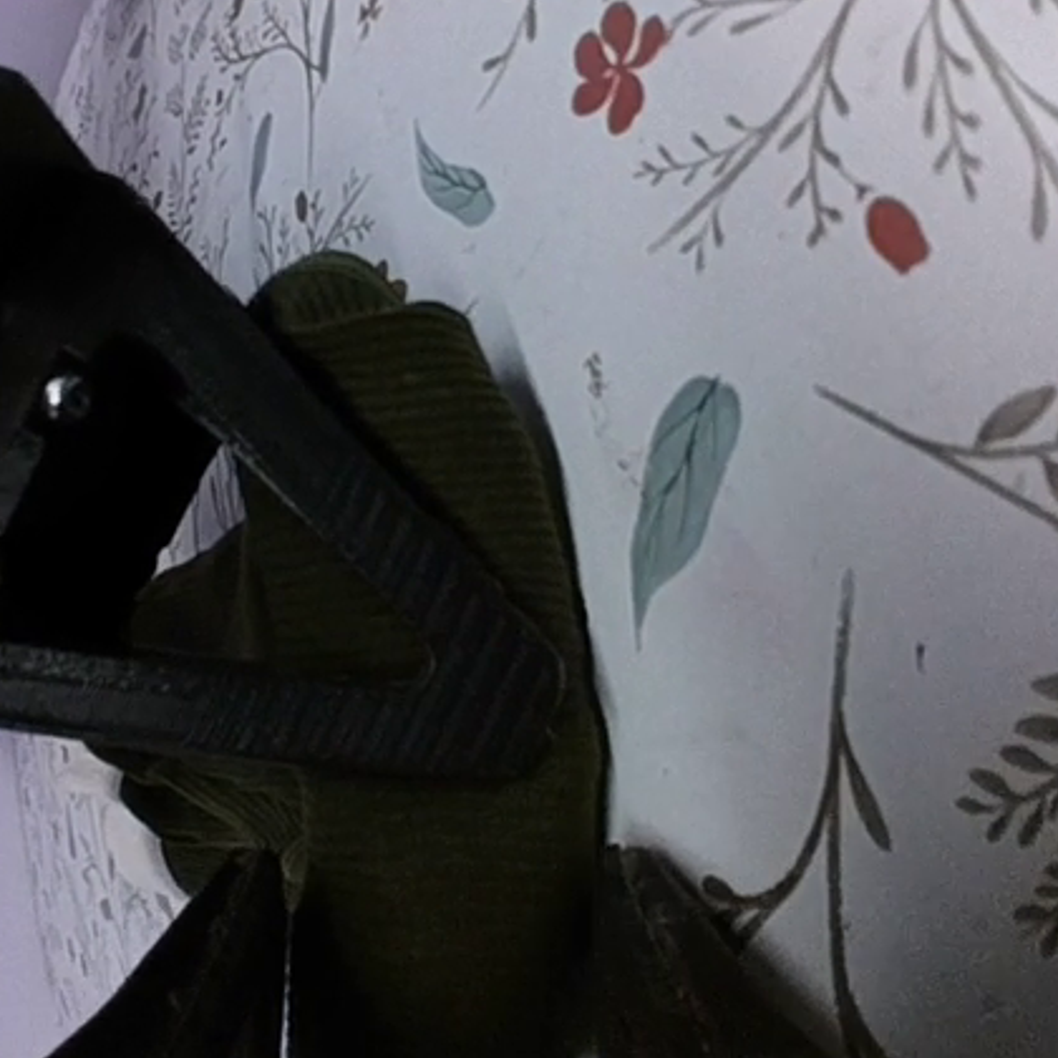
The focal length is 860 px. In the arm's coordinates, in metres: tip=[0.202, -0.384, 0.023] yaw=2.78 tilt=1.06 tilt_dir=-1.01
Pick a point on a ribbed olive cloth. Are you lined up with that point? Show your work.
Ribbed olive cloth: at (442, 895)
Spot straight below the gripper: (441, 887)
Offset right in the image ≈ 0.003 m
Offset up in the image ≈ 0.000 m
Image right, in the arm's axes = (cos(yaw), sin(yaw)) = (cos(2.78), sin(2.78)) = (-0.935, 0.354)
Image up, in the arm's axes = (-sin(yaw), cos(yaw)) = (-0.354, -0.935)
Move = offset right · image right + offset up · image up = 0.003 · (-0.935, 0.354) + 0.000 · (-0.354, -0.935) = (-0.003, 0.001) m
Goal = tip + move = (0.202, -0.384) + (-0.003, 0.001) = (0.199, -0.383) m
Length of the move = √((-0.003)² + 0.001²) = 0.003 m
Lined up (within 0.02 m)? 0.003 < 0.02, so yes
